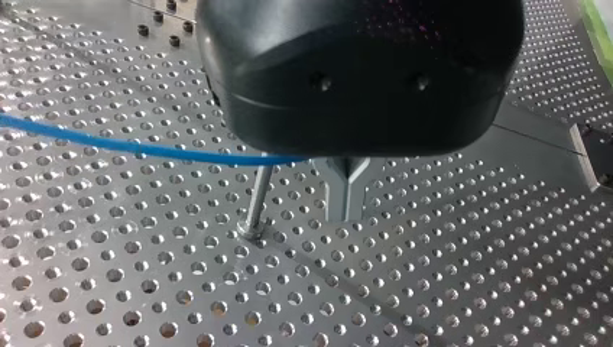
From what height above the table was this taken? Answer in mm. About 233 millimetres.
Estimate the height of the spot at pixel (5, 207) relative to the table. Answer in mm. About 0 millimetres.
